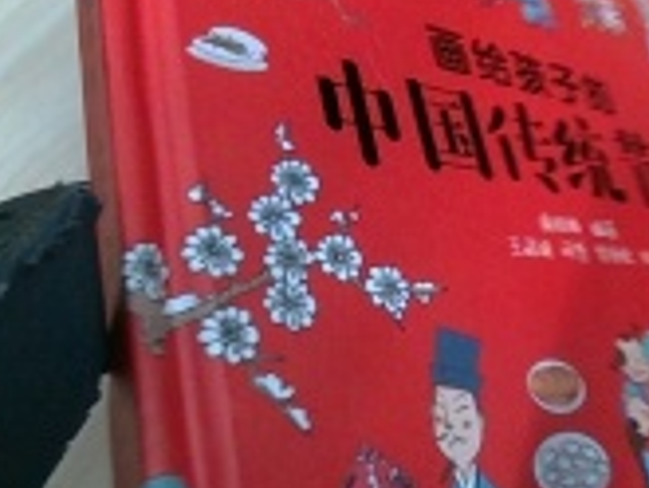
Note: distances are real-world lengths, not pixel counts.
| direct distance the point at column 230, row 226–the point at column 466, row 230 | 4.4cm |
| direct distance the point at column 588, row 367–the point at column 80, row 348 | 7.8cm |
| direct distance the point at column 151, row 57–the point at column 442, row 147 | 5.2cm |
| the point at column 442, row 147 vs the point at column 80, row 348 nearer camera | The point at column 80, row 348 |
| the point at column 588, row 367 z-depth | 13.1cm |
